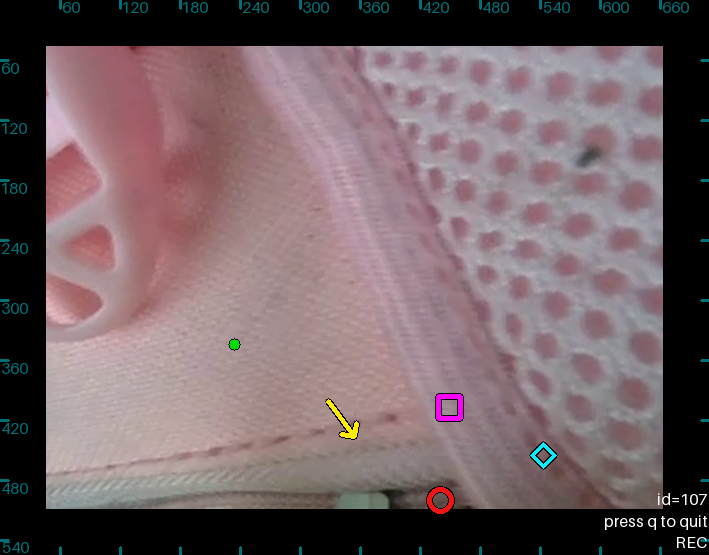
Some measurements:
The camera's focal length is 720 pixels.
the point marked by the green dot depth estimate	9.2 centimetres
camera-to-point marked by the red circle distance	7.7 centimetres
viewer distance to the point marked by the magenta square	6.5 centimetres
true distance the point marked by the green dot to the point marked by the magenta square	3.7 centimetres
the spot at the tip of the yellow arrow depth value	7.8 centimetres
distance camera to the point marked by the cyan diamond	6.3 centimetres
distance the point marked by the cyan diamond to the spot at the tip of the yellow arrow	2.3 centimetres
